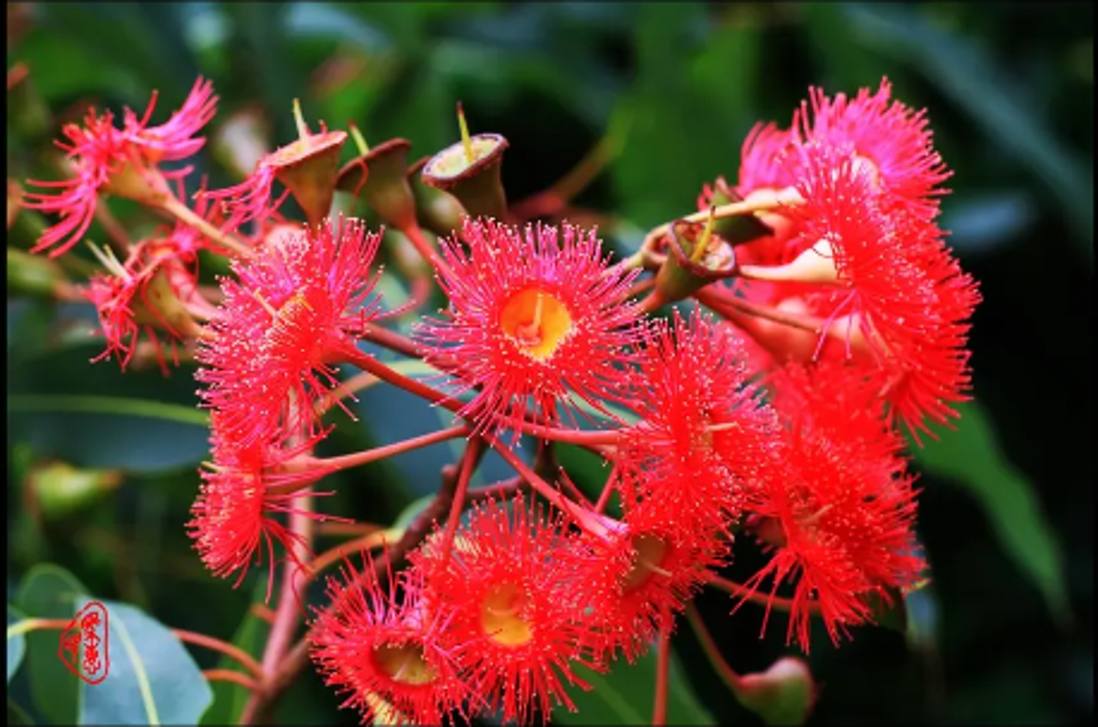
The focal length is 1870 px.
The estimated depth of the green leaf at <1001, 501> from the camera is 19.4 in.
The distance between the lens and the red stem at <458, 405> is 12.9 in.
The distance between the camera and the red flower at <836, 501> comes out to 13.4 in.
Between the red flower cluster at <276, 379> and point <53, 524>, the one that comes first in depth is the red flower cluster at <276, 379>.
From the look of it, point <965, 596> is 24.1 in from the camera.
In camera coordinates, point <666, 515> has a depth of 12.5 in.
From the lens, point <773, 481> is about 13.1 in away.
